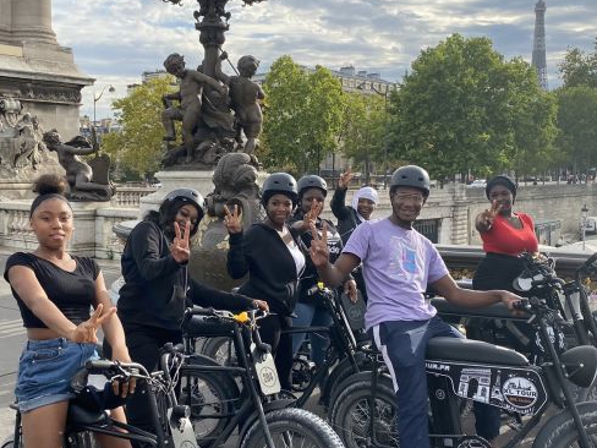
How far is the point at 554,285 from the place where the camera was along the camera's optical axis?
14.2 feet

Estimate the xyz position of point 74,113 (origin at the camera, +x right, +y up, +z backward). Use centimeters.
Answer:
(-675, 333, -2243)

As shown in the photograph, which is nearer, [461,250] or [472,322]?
[472,322]

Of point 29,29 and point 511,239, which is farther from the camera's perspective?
point 29,29

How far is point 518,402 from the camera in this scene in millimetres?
4023

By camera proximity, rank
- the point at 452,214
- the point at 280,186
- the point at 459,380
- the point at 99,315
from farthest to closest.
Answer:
the point at 452,214
the point at 280,186
the point at 459,380
the point at 99,315

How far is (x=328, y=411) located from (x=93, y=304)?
2.04 m

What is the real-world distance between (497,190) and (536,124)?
56.3m

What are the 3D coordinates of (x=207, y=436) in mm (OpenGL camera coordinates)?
(-569, -1326, -4656)

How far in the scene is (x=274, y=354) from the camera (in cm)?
532

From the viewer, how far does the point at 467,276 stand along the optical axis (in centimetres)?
786

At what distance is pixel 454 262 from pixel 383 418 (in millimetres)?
3489

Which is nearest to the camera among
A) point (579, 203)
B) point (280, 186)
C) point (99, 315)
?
point (99, 315)

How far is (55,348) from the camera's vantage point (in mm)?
3128

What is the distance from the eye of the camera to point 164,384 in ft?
9.47

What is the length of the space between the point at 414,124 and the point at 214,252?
47014mm

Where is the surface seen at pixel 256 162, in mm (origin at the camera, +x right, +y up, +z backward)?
(-777, 1130, -13803)

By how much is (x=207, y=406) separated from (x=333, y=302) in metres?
1.12

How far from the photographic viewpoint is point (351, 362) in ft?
16.3

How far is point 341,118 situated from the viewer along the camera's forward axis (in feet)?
197

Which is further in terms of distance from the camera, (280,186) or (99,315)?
(280,186)

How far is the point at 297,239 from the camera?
6266mm

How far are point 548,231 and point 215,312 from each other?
5958 centimetres
